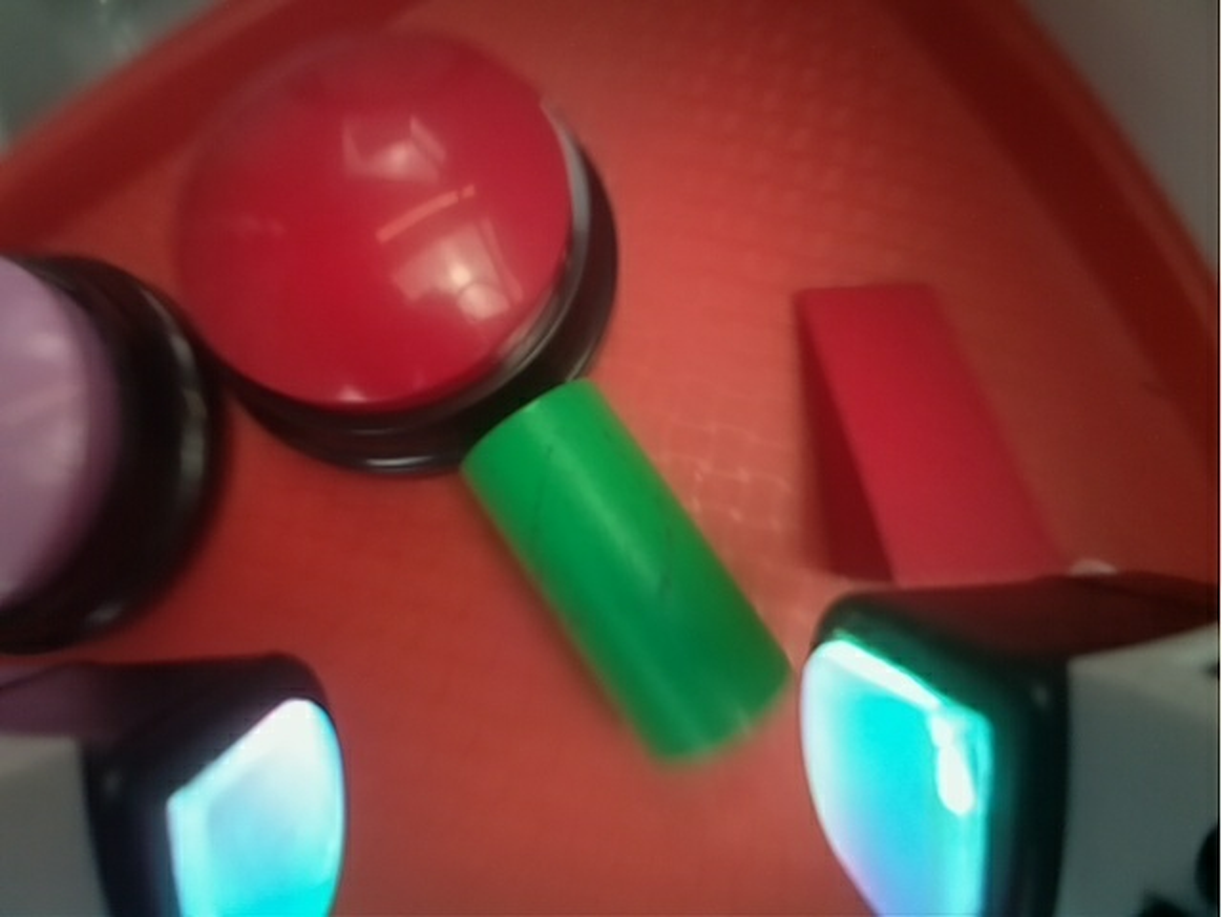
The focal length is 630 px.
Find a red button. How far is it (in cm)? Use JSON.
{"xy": [375, 214], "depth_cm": 10.1}
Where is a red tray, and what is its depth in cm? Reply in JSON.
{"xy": [783, 148], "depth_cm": 13.6}
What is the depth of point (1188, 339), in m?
0.12
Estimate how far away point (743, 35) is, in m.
0.14
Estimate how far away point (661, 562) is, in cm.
9.8
